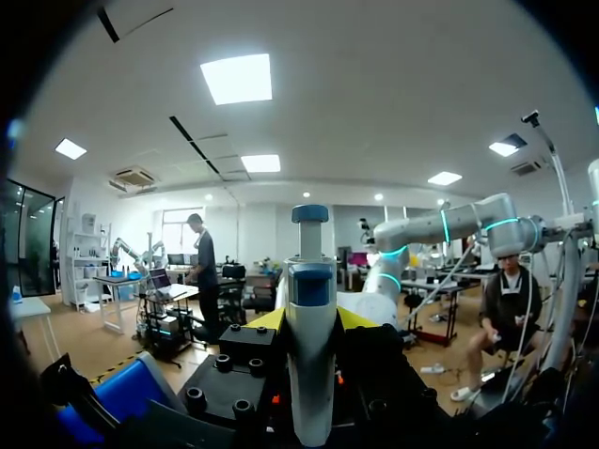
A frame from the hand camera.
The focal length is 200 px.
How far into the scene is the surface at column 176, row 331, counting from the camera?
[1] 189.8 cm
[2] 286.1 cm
[1] 189.8 cm
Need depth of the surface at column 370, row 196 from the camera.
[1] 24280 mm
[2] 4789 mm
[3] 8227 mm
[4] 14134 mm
[2] 4789 mm
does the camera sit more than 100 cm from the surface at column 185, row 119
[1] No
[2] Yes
[2] Yes
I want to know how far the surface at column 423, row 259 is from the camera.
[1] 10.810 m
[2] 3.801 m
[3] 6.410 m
[2] 3.801 m
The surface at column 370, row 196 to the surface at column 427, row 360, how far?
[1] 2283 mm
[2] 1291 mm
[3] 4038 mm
[3] 4038 mm
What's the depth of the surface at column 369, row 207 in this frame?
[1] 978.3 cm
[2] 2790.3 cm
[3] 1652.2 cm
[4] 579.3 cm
[4] 579.3 cm
